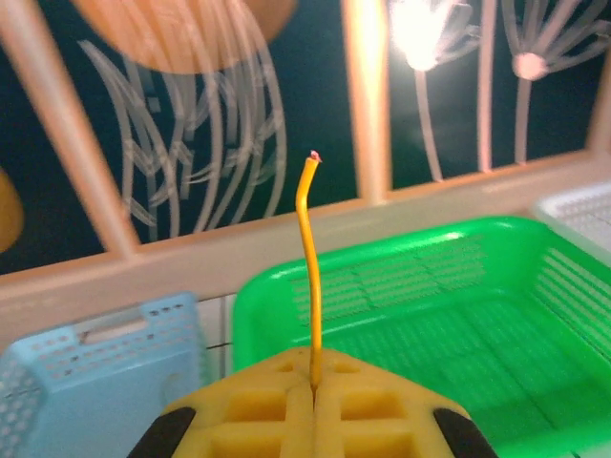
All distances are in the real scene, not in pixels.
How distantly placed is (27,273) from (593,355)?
2.192ft

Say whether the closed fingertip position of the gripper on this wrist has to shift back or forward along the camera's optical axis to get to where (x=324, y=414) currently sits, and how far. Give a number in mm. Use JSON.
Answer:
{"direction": "back", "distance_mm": 31}

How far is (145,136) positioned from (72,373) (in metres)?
0.29

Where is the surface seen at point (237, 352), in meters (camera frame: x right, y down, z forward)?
(-0.059, 0.108, 0.335)

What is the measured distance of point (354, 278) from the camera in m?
0.45

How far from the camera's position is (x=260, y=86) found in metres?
0.43

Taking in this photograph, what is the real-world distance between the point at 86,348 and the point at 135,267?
0.393ft

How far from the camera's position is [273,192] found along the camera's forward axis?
1.640 ft

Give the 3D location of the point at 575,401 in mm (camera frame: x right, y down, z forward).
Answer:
(252, 158, 347)

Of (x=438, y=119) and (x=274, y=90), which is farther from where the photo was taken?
(x=438, y=119)

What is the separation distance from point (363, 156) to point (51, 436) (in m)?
0.48

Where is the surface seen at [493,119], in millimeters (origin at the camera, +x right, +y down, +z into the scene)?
(255, -150, 504)

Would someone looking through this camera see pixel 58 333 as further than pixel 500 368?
Yes

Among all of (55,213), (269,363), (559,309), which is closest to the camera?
(269,363)

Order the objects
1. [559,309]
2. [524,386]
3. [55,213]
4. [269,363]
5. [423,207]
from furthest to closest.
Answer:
[423,207] > [55,213] > [559,309] > [524,386] > [269,363]

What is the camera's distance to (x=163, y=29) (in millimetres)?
391

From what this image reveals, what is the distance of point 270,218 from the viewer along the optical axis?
1.698ft

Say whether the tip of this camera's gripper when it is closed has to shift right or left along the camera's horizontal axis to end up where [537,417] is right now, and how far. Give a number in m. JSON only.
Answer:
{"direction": "right", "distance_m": 0.211}

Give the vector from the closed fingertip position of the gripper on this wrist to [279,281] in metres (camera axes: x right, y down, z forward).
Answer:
(-0.029, 0.024, 0.336)

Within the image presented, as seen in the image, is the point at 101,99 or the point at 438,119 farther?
the point at 438,119

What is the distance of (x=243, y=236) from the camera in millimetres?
522

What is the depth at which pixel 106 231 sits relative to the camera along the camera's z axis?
487mm

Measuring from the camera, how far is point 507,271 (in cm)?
46.1

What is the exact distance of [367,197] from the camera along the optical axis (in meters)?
0.53

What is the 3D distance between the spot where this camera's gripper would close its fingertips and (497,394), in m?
0.35

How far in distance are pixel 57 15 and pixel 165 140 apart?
15.3cm

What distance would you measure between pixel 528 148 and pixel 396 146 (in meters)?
0.20
